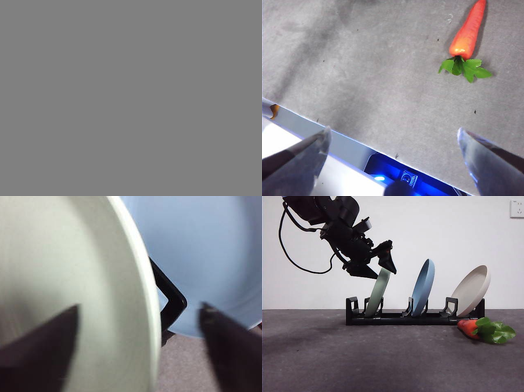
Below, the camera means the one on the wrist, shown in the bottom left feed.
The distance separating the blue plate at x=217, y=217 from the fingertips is 142 mm.
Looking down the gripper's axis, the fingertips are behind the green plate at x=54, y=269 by 58 mm.
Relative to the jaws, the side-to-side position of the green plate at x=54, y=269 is 60 mm to the left.
